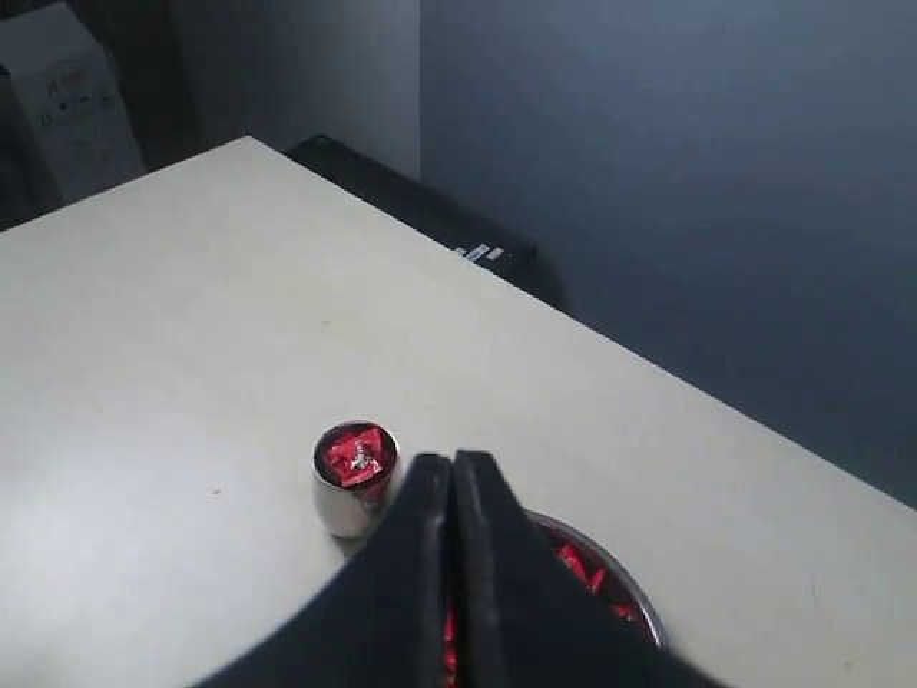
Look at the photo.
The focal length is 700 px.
Q1. The small steel cup seen at <348, 509> — depth? No need to be exact.
A1. Roughly 527 mm

Q2. Tell me the width of the small steel cup seen at <348, 509> in the real world. No need to be exact.
A2. Roughly 60 mm

Q3. Okay, and how long is the small steel cup seen at <348, 509>? No need to be exact.
A3. Roughly 86 mm

